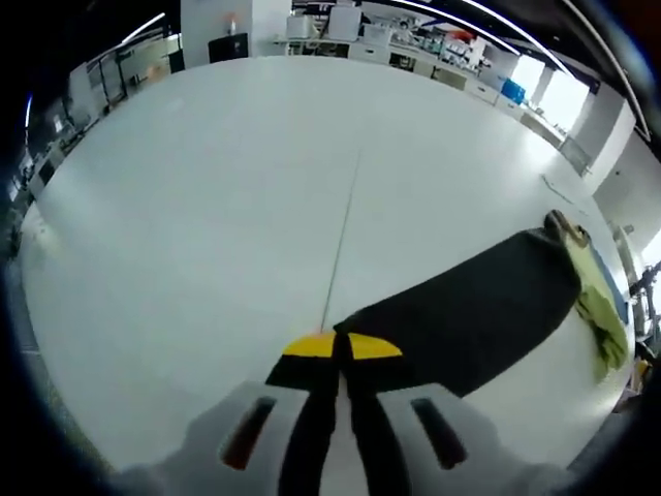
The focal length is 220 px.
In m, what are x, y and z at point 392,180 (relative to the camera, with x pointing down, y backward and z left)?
(-0.067, -0.224, -0.057)

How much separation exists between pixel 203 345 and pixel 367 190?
0.641ft

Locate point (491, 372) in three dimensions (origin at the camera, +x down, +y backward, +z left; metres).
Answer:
(0.104, -0.119, -0.121)

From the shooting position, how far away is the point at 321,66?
527mm

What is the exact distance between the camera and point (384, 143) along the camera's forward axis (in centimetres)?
26.7

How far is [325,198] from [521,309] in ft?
0.725

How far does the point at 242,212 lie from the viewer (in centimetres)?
18.0

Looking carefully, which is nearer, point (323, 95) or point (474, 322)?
point (474, 322)

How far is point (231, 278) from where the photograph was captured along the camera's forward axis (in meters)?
0.146

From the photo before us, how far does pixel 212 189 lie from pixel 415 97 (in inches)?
19.53

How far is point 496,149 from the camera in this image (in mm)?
343

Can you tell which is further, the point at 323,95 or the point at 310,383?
the point at 323,95

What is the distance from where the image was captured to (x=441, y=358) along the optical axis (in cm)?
12.2

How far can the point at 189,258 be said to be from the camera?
149 mm

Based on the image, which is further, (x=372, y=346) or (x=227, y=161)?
(x=227, y=161)

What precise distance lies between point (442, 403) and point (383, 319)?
8.6 centimetres

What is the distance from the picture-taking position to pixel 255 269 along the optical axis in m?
0.153
